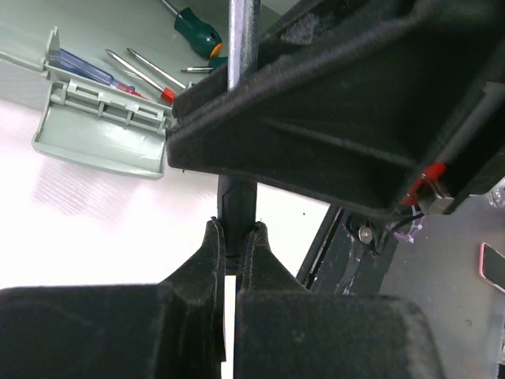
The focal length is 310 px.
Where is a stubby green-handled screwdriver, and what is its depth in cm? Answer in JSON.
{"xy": [200, 35], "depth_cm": 36.3}
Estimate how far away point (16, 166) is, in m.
0.27
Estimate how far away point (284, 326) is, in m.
0.03
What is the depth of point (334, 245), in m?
0.46
